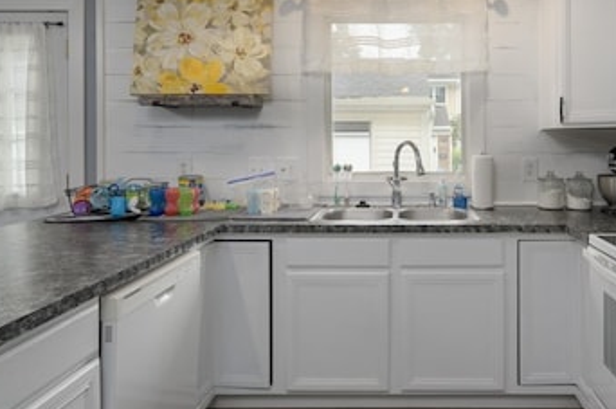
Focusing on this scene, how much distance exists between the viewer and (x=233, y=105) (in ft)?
10.1

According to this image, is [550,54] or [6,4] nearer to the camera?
[550,54]

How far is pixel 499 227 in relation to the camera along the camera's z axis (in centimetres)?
226

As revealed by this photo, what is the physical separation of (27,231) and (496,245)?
200cm

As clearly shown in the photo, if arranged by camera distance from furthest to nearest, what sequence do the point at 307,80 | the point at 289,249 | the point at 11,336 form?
the point at 307,80 → the point at 289,249 → the point at 11,336

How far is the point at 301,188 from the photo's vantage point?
303 centimetres

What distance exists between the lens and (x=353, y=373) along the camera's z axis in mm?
2469

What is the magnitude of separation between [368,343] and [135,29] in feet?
6.77

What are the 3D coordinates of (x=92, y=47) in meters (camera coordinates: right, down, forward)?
(-1.22, -0.94, 3.19)

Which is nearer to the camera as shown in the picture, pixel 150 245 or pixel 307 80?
pixel 150 245

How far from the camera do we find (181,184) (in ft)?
9.81

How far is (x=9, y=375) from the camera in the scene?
1.24 meters

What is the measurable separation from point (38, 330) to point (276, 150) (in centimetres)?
187

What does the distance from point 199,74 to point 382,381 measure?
182cm

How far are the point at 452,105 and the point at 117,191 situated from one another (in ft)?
6.10

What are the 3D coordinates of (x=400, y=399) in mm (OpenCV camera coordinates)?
(465, 926, 2505)

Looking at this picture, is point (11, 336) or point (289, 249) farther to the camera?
point (289, 249)

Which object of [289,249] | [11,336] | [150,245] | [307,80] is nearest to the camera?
[11,336]

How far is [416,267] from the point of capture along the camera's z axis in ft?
7.75

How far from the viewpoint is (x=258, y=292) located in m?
2.53

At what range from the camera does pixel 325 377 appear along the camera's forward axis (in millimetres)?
2504

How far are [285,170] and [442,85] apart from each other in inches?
41.5

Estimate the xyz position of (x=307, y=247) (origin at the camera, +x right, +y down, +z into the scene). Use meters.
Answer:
(0.02, 0.19, 2.45)
